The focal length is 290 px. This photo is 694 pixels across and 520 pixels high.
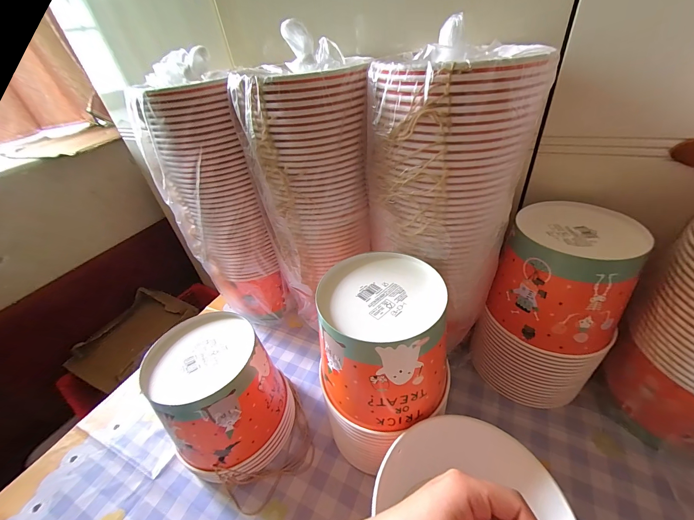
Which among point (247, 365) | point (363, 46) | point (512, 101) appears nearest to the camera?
point (512, 101)

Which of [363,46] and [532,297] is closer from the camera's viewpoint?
[532,297]

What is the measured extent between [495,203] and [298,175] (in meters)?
0.226

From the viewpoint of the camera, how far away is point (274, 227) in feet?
1.398

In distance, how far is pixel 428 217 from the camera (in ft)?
1.023

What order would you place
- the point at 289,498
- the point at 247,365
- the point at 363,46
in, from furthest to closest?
the point at 363,46 > the point at 289,498 > the point at 247,365

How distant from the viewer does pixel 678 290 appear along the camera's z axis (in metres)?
0.299

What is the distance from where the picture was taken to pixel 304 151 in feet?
1.101

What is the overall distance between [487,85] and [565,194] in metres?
0.255

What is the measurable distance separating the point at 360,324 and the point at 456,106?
0.688 feet

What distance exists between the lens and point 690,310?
289 mm

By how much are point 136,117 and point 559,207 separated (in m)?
0.573

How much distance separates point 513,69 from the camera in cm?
23.2

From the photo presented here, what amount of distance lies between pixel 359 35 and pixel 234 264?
430 mm

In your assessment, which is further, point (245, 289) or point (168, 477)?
point (245, 289)

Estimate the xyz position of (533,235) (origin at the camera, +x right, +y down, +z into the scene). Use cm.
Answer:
(22.2, -2.9, 35.0)

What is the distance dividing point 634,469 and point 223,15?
0.863 metres

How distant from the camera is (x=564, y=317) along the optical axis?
1.111 ft

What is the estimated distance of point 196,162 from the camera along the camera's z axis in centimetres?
40.2

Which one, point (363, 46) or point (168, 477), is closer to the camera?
point (168, 477)

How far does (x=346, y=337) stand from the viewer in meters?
0.265

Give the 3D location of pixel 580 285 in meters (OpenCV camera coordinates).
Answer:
(0.251, 0.028, 0.316)

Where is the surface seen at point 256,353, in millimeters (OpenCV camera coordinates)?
(-110, 115, 360)
